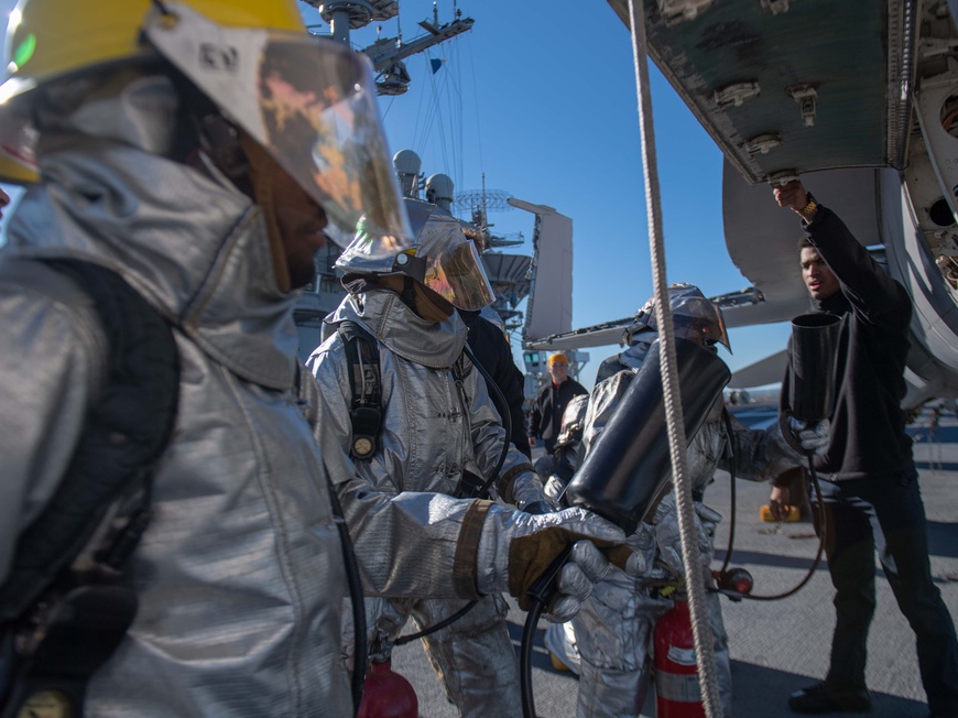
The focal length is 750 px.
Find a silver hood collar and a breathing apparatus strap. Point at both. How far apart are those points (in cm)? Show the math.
Silver hood collar: at (167, 247), depth: about 70.3 cm
Breathing apparatus strap: at (362, 390), depth: about 151.4 cm
Gap in the image plane: about 18.4 cm
Depth gap = 151.4 - 70.3 = 81.1 cm
Distance = sqrt(gap in the image plane^2 + depth gap^2) = sqrt(18.4^2 + 81.1^2) = 83.2 cm
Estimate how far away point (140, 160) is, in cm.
70.2
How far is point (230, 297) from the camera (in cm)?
73.8
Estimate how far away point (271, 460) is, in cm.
75.4
